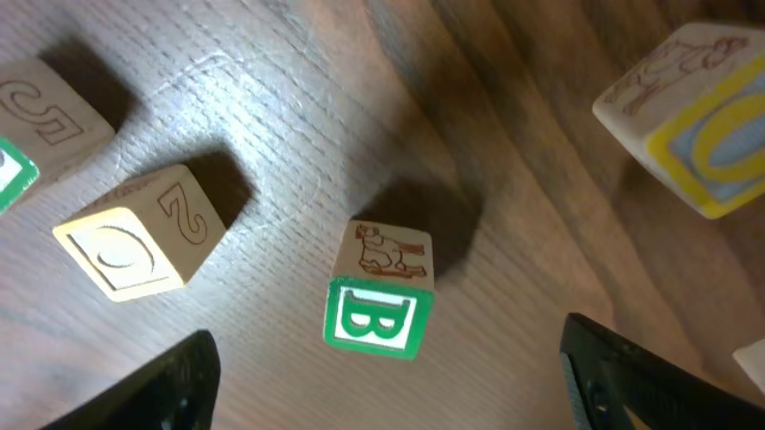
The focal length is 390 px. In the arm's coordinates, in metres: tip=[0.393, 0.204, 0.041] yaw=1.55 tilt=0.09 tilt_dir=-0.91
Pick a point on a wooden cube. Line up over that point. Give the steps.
Wooden cube: at (681, 109)
Going straight down, the gripper lands at: (383, 302)
Error right in the image: about 0.061 m
Error up in the image: about 0.057 m
Image right, in the arm's axes = (cos(yaw), sin(yaw)) = (cos(1.55), sin(1.55)) = (0.021, 1.000)
Image up, in the arm's axes = (-sin(yaw), cos(yaw)) = (-1.000, 0.021)
Move = error right * image right + error up * image up = 0.061 * (0.021, 1.000) + 0.057 * (-1.000, 0.021) = (-0.056, 0.062) m
Goal = tip + move = (0.393, 0.204) + (-0.056, 0.062) = (0.337, 0.266) m
Length of the move = sqrt((-0.056)^2 + 0.062^2) = 0.084 m
Lined up before moving (within 0.02 m)? 0.084 >= 0.02, so no
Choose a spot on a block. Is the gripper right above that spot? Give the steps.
Block: at (141, 237)
Going straight down, the gripper lands at: (383, 302)
Error right in the image: about -0.069 m
Error up in the image: about 0.018 m
Image right, in the arm's axes = (cos(yaw), sin(yaw)) = (cos(1.55), sin(1.55)) = (0.021, 1.000)
Image up, in the arm's axes = (-sin(yaw), cos(yaw)) = (-1.000, 0.021)
Move = error right * image right + error up * image up = -0.069 * (0.021, 1.000) + 0.018 * (-1.000, 0.021) = (-0.019, -0.069) m
Goal = tip + move = (0.393, 0.204) + (-0.019, -0.069) = (0.374, 0.135) m
Length of the move = sqrt((-0.019)^2 + (-0.069)^2) = 0.072 m
Lined up (within 0.02 m)? 0.072 >= 0.02, so no
